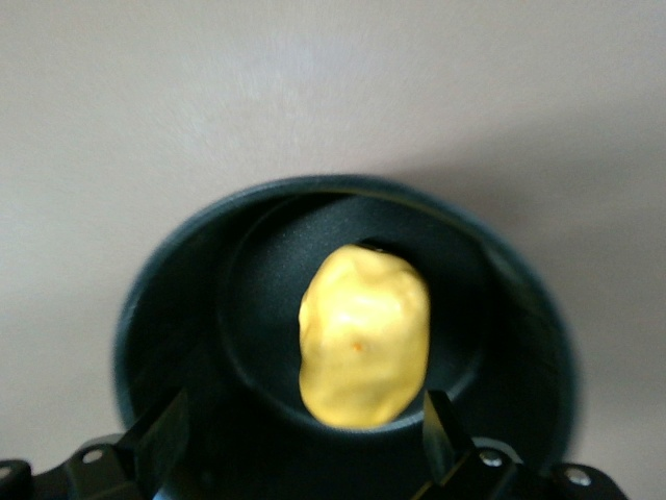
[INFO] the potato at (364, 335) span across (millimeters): 63
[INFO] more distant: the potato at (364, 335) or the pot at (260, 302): pot
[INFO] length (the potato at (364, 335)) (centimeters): 8.9
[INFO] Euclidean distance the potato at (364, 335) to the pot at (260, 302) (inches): 2.9
